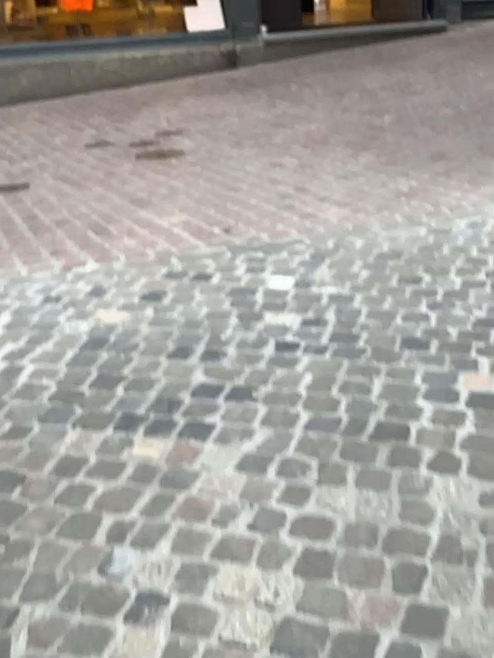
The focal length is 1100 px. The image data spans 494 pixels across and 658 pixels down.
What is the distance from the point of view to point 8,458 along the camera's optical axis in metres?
2.81

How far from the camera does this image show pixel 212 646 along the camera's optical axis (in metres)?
2.16

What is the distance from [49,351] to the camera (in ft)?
11.0

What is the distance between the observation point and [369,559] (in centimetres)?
235

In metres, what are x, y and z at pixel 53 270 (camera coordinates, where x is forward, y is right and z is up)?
(3.98, -0.70, 0.21)

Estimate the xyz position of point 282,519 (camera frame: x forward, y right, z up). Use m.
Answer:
(2.50, 0.08, -0.42)

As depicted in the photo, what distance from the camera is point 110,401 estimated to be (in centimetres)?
304

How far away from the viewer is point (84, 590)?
2.34m

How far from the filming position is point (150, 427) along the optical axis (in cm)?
290

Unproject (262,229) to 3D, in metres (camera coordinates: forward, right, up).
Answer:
(4.30, 0.06, 0.39)

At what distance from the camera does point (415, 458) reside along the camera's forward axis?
2.68 m

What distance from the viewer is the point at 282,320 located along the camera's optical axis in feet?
11.3
